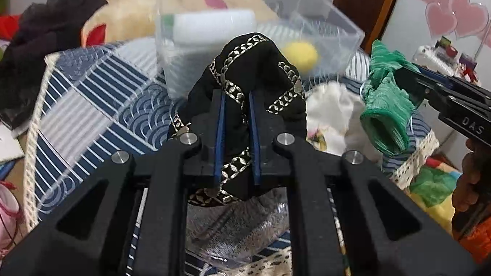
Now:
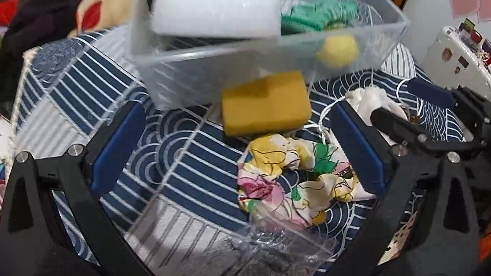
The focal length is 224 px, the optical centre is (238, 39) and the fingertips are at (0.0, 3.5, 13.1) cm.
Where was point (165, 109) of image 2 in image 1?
[174, 98]
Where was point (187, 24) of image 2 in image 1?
[196, 35]
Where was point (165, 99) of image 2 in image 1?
[174, 90]
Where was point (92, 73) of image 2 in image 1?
[114, 72]
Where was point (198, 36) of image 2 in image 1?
[203, 41]
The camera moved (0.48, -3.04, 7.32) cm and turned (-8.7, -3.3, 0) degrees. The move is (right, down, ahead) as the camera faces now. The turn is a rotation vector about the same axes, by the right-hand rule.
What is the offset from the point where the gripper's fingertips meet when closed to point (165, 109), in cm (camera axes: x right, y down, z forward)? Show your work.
Match in image 1: (174, 98)
Lens distortion: small
With the camera's turn undone = (174, 98) rotated by (8.7, 3.3, 0) degrees = (189, 62)
Disparity in y = 62 − 109 = -47 px
Pixels from centre = 62 − 39 = 23 px
Depth = (focal length × move down − pixels from centre × move ahead) / disparity = (224 × (-3.04) − 23 × 7.32) / (-47) = (-680.96 − 168.36) / (-47) = -849.32 / (-47) = 18.1 cm
Right of the camera ≈ -6.4 cm
Down from the camera ≈ 6.1 cm
From the fingertips = (right, down, depth) − fingertips = (-6.4, 6.1, 18.1) − (0.0, 3.5, 13.1) = (-6.4, 2.6, 5.0) cm
Between the fingers? no
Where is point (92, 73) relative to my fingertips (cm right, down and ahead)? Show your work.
Match in image 1: (114, 72)
Lens distortion: too large to triangulate
Depth ≈ 18.5 cm
Right of the camera ≈ -14.4 cm
Down from the camera ≈ 3.3 cm
From the fingertips = (right, down, depth) − fingertips = (-14.4, 3.3, 18.5) − (0.0, 3.5, 13.1) = (-14.4, -0.2, 5.4) cm
Between the fingers? no
